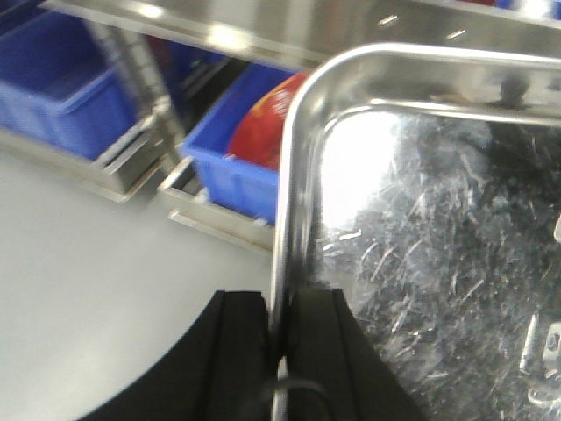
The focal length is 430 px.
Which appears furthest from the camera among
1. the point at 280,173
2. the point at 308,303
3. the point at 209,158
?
the point at 209,158

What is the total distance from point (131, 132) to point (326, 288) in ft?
3.10

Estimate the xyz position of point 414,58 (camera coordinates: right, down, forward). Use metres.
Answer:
(0.043, -0.039, 0.130)

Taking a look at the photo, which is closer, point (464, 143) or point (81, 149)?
point (464, 143)

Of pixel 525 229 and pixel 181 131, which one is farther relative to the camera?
pixel 181 131

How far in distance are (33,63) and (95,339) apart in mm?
690

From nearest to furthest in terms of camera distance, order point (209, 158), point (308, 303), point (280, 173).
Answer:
point (308, 303), point (280, 173), point (209, 158)

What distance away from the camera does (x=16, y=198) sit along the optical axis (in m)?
1.01

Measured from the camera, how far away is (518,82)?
0.14m

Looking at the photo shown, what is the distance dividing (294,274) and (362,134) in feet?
0.18

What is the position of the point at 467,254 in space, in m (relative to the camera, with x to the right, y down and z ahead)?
(0.069, 0.023, 0.153)

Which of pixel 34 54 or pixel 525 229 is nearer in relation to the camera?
pixel 525 229

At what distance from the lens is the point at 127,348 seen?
103.5 cm

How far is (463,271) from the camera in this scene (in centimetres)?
15.2

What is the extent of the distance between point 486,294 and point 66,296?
3.568 feet

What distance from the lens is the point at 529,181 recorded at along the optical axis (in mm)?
150

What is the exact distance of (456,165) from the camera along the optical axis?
0.494 ft

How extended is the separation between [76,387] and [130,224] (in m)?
0.41

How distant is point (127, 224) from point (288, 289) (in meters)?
0.97

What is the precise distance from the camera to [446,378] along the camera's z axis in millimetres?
145

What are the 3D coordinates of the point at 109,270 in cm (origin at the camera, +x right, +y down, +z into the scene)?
(-39.0, 19.9, 105.8)

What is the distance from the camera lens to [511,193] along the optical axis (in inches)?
5.88

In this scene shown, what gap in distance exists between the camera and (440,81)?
14.0 cm
